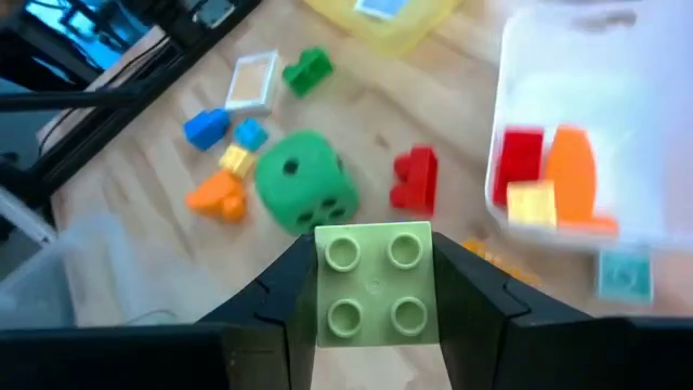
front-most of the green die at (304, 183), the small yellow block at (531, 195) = the small yellow block
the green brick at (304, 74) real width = 1.4 inches
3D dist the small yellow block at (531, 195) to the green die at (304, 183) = 7.3 inches
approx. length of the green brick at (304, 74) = 2.5 inches
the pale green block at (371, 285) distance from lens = 3.6 inches
